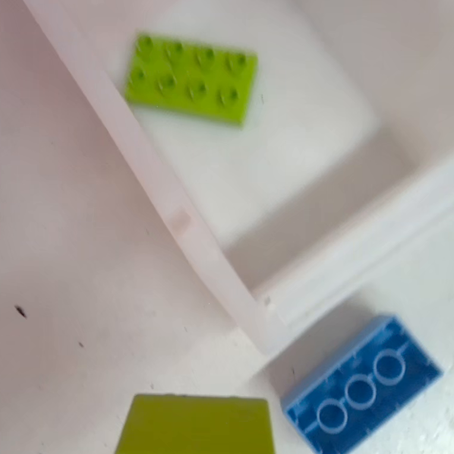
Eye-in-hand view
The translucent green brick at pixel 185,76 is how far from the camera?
roughly 0.200 m

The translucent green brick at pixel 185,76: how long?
roughly 0.063 m

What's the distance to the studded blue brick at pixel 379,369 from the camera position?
roughly 0.180 m

